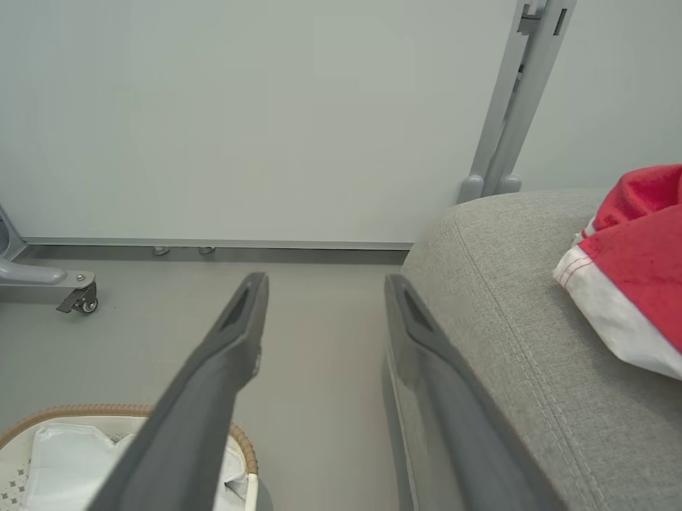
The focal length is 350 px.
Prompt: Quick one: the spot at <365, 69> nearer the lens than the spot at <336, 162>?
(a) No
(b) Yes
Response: b

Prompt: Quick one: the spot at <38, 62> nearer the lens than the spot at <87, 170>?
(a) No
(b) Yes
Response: b

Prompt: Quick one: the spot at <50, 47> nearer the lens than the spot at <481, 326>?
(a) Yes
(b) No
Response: b

